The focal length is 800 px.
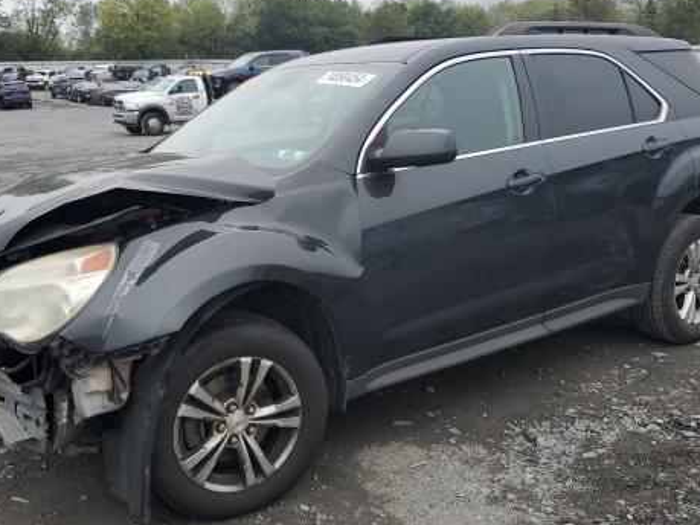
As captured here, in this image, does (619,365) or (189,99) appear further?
(189,99)

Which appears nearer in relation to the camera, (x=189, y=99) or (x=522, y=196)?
(x=522, y=196)

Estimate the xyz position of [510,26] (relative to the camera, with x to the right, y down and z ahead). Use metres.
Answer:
(0.88, -1.30, 4.49)

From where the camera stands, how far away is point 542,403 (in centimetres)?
420

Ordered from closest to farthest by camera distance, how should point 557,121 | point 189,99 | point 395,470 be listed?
point 395,470 → point 557,121 → point 189,99

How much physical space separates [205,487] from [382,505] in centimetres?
73

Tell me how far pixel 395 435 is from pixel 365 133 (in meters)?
1.45

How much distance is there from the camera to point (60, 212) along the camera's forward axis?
295cm

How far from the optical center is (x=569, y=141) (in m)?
4.19

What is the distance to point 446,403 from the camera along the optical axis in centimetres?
422

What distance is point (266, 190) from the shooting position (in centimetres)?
320

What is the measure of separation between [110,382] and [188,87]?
24232 mm

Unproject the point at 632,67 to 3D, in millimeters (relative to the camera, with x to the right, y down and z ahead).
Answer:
(1617, -1116, 4697)

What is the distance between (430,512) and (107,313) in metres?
1.49

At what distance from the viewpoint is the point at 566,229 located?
13.5 ft

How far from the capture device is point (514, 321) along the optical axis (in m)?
3.99

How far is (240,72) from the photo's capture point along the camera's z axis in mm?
32172

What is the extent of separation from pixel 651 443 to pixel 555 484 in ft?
2.11

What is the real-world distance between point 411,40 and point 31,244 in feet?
7.69

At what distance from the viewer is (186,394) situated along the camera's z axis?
291 cm

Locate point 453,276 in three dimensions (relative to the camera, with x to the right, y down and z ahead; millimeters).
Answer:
(469, 66, 3657)

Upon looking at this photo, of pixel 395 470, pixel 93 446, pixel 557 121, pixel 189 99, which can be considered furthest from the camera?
pixel 189 99

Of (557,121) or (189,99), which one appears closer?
(557,121)
